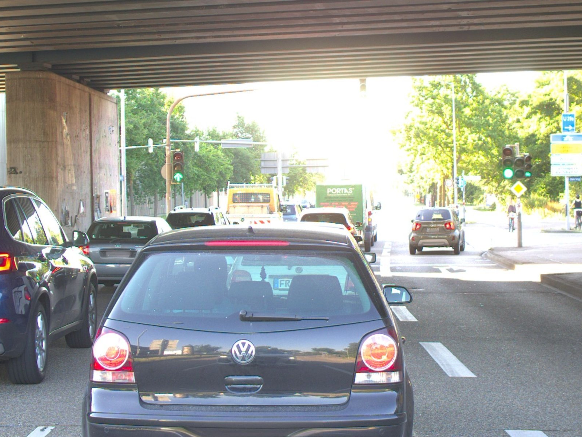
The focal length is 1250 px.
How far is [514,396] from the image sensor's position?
1072 cm

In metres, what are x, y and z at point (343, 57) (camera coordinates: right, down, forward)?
(1.30, -3.94, 30.70)

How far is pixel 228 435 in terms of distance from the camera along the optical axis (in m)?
5.48

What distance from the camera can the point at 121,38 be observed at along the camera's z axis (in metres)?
26.1

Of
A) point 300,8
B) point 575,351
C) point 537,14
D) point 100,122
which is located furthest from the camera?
point 100,122

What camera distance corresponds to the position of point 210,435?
217 inches

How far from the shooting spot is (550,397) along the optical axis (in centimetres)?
1061

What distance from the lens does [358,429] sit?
553 cm

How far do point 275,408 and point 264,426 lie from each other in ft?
0.32

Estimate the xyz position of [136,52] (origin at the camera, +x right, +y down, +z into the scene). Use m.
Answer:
(-3.71, -3.96, 29.88)

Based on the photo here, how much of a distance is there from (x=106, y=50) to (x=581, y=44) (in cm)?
1122

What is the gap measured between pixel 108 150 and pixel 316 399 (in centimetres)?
2986

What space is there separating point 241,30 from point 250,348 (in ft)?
66.8

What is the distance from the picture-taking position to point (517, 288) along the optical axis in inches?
975

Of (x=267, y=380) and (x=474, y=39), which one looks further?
(x=474, y=39)

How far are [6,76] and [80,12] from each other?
12164mm

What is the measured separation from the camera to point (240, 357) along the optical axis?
5.66m

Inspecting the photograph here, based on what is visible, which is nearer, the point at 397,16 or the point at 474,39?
the point at 397,16

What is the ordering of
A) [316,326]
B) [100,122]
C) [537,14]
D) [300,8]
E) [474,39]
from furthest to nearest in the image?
[100,122]
[474,39]
[537,14]
[300,8]
[316,326]

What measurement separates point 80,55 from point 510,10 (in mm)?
11528

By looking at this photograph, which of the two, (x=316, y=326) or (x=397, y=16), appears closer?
(x=316, y=326)

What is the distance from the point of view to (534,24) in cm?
2516

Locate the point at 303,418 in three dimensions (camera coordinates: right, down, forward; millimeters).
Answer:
(54, 877, 5509)
